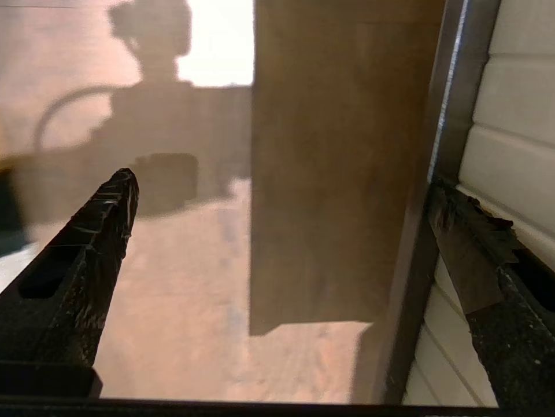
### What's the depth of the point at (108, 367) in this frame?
19.5 inches

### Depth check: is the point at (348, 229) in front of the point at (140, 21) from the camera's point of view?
no

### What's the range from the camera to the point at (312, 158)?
16.1 inches

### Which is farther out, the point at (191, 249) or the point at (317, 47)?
the point at (191, 249)

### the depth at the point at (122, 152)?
15.2 inches

